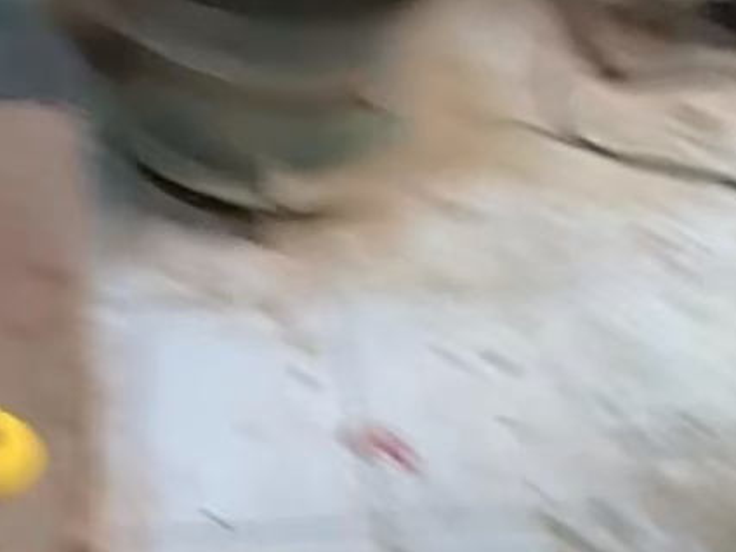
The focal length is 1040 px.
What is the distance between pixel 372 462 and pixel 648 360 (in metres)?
0.390

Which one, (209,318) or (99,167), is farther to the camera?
(99,167)

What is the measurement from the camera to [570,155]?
5.130 ft

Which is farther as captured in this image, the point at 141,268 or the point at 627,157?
the point at 627,157

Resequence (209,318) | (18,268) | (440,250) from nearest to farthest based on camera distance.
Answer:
(18,268), (209,318), (440,250)

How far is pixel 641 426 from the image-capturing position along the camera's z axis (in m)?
1.308

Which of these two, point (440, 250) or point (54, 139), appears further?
point (440, 250)

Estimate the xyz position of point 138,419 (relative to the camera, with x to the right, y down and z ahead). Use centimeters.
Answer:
(-25.4, 16.0, 114.6)

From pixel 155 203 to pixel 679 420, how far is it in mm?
678

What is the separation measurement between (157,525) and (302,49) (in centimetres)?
53.6

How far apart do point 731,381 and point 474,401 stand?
0.310m

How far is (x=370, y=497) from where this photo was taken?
1162 millimetres

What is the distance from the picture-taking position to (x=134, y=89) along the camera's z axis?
4.752ft

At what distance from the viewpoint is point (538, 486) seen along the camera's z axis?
4.009 ft

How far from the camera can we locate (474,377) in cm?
129.6

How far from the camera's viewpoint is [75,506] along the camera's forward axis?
546 millimetres

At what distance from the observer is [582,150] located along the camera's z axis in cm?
157.0

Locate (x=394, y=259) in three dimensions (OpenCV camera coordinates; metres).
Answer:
(0.030, -0.022, 1.369)

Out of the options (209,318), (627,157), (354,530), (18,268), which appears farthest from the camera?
(627,157)

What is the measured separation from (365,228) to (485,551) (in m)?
0.428

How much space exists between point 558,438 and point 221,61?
574 mm

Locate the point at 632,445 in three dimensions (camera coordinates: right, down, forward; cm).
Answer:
(28.8, 18.8, 128.9)

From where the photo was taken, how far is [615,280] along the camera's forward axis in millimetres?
1434
